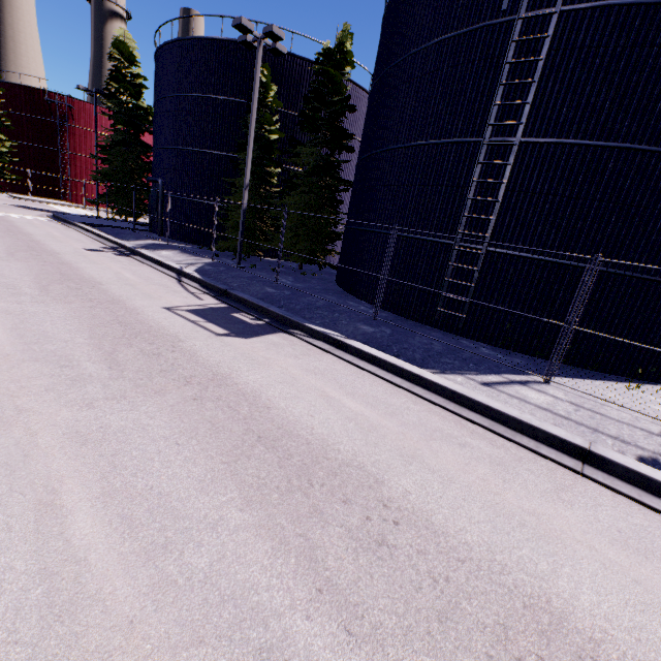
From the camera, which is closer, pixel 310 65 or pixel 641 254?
pixel 641 254

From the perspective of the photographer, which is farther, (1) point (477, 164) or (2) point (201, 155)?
(2) point (201, 155)

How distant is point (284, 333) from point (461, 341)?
5.79m

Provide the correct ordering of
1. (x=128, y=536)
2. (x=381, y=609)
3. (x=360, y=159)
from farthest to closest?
(x=360, y=159) → (x=128, y=536) → (x=381, y=609)

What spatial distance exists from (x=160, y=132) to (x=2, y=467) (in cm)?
2668

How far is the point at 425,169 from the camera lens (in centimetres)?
1151

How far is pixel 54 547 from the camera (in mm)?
2592

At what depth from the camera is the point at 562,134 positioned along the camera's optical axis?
9.06 meters

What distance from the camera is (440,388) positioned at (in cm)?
650

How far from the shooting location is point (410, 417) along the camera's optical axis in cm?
557

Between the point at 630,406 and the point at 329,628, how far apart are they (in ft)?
28.7

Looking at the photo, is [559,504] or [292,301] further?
[292,301]

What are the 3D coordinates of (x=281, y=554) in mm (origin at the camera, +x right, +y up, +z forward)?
(-427, -1946, 2877)

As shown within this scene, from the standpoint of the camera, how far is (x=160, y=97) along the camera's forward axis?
22656 millimetres

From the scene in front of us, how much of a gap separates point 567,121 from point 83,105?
174ft

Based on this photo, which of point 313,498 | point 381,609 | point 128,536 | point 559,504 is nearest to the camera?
point 381,609

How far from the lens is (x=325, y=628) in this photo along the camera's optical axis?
94.5 inches

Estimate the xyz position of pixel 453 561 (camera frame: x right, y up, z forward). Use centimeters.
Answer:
(116, -217, 311)

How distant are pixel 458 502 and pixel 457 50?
12.9 metres

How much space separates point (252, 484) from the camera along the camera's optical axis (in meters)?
3.56

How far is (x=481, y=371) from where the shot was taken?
838cm

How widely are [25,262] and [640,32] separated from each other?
1842 cm

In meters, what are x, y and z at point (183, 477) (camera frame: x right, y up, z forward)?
(-1.55, -1.55, 3.48)
